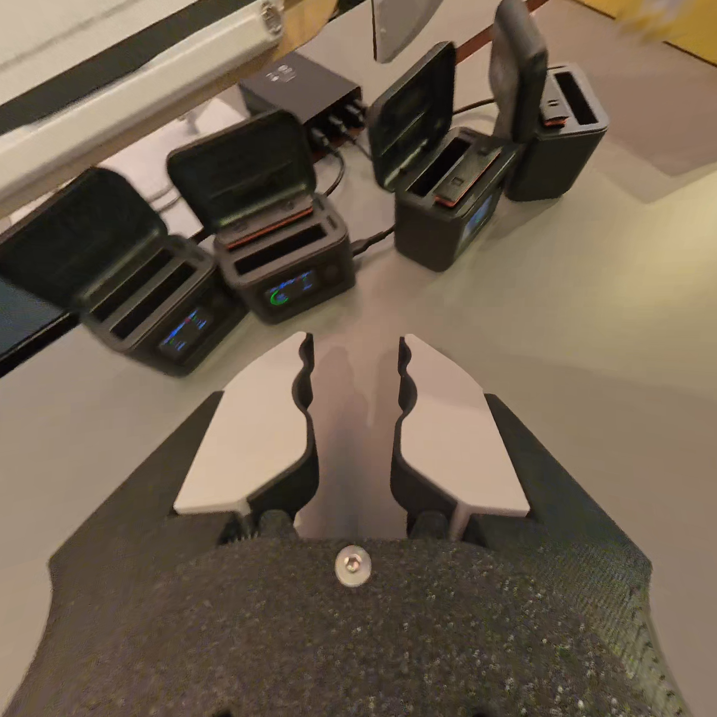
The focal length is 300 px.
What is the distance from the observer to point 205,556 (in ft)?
0.163

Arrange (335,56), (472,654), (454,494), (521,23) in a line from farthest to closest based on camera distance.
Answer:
(335,56), (521,23), (454,494), (472,654)

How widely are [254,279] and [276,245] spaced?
2.6 centimetres

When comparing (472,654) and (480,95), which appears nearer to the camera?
(472,654)

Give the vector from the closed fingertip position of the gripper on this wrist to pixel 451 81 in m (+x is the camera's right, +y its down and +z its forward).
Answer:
(0.057, -0.157, 0.037)

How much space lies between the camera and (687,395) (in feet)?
0.554

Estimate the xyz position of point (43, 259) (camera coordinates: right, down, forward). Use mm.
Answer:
(-158, -50, 151)

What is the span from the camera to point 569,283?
202 millimetres

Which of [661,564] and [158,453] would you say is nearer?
[158,453]

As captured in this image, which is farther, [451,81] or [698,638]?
[451,81]

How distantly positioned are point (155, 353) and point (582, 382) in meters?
0.248

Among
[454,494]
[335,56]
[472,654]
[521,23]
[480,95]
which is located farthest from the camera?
[335,56]

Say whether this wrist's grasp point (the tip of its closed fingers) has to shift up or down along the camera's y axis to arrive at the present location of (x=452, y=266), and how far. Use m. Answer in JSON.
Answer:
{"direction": "up", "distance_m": 0.057}

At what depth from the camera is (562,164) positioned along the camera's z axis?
19.8 centimetres

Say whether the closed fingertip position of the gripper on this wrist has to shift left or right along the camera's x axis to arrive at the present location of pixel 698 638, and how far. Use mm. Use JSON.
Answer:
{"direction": "right", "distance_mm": 150}

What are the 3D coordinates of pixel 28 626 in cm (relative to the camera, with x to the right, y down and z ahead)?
(-17.2, 13.9, 15.7)

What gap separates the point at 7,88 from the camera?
12.7cm

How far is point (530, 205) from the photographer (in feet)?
0.752

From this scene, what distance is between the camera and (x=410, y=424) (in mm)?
81

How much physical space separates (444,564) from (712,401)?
0.217m

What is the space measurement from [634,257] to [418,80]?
0.591ft

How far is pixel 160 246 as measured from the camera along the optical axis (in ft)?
0.597

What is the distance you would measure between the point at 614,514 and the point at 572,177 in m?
0.213

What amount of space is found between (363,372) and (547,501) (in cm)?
13.6

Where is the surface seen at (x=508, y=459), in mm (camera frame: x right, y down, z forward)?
(36, 24, 72)

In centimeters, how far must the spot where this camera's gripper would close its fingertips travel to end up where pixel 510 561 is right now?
10.5

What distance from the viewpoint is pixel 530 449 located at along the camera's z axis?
0.075 m
